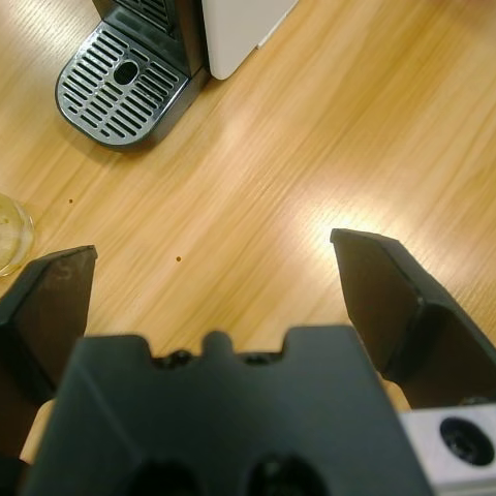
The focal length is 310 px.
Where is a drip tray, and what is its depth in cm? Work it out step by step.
Position in the image: (117, 90)
Edge pixels: (91, 135), (147, 50)
Size in pixels = √((147 − 91)² + (135 − 50)²) = 102 px
Actual size ≈ 7.3 cm
Distance = focal length × actual size ÷ size in pixels = 310 × 7.3 ÷ 102 = 22.2 cm
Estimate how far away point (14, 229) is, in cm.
21.8
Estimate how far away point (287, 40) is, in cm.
23.9
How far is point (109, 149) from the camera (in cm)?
24.3
